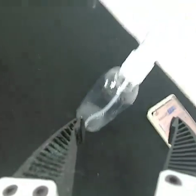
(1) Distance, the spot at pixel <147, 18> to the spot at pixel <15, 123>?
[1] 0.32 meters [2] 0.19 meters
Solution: 1
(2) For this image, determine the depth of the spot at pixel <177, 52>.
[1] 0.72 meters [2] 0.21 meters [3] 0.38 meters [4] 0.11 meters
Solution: 3
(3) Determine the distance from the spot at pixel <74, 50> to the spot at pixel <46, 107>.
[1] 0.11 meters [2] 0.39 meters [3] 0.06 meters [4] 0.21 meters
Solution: 1
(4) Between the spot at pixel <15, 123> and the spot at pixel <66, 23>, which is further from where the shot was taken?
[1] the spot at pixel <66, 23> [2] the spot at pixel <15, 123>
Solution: 1
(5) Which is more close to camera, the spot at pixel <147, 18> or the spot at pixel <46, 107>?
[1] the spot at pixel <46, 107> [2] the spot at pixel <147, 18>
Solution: 1
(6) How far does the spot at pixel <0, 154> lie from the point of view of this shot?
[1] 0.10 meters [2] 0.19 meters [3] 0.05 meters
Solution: 2
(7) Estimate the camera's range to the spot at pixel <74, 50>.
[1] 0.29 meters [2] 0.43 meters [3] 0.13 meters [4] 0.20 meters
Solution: 1
